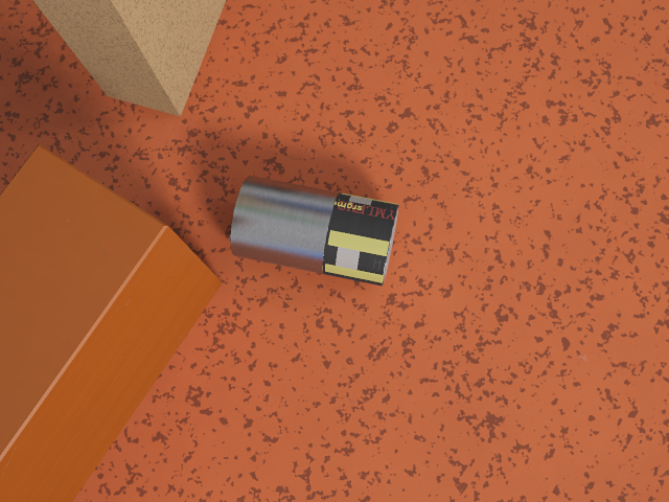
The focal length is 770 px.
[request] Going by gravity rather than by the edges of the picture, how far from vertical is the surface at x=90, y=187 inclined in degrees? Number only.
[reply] 89
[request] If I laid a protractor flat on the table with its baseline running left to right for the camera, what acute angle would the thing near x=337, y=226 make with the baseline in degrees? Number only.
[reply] 12
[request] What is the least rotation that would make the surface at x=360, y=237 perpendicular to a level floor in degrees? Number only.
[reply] 77
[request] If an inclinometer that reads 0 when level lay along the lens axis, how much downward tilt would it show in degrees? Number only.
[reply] 76
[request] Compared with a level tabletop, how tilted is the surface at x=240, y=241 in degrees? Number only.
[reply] 51
